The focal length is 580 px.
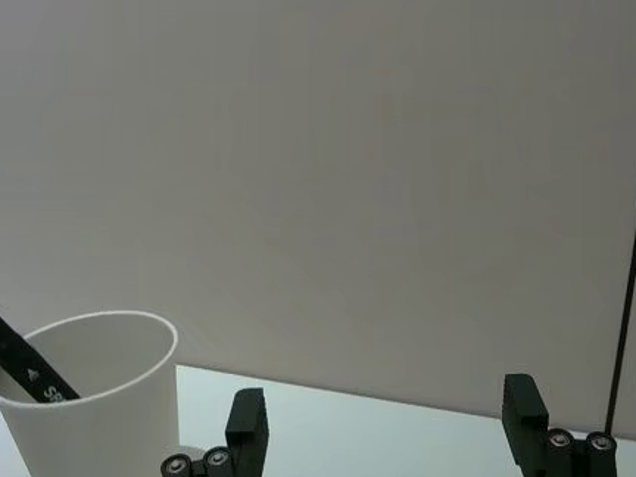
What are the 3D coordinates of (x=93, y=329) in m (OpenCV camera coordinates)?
(-0.124, 0.051, 0.335)

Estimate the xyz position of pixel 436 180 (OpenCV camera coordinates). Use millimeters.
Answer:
(75, -37, 362)

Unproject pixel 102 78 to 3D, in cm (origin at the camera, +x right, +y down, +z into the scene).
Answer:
(-15.4, -11.5, 42.8)

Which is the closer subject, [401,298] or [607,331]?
[607,331]

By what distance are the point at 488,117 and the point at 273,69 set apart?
0.461ft

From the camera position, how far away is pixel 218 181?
16.70 inches

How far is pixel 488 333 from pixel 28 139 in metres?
0.381

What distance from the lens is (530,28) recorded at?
309mm

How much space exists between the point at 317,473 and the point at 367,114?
0.232 m

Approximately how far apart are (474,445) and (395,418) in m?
0.061

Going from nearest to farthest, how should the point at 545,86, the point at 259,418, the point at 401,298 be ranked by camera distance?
the point at 259,418, the point at 545,86, the point at 401,298

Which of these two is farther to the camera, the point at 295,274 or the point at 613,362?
the point at 295,274

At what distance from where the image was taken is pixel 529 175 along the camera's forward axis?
339 millimetres

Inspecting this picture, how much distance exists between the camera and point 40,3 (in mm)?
424

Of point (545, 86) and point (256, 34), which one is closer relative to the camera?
point (545, 86)

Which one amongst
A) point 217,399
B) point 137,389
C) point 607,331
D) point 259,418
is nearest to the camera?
point 259,418

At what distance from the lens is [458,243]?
0.372m

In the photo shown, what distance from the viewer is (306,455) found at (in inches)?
15.41

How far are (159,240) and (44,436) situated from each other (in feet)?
0.685

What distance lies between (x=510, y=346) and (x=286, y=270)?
16.8 cm

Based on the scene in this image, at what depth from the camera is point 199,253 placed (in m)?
0.456

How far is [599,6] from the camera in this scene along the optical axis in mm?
293

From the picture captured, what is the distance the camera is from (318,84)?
36.8cm
